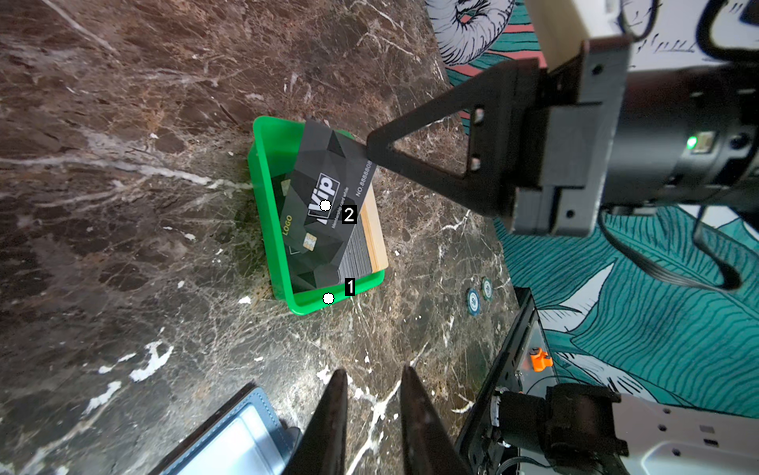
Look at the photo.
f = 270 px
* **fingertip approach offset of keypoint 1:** 9.3 centimeters
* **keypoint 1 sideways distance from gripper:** 3.0 centimeters left
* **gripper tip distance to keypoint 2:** 11.9 centimeters
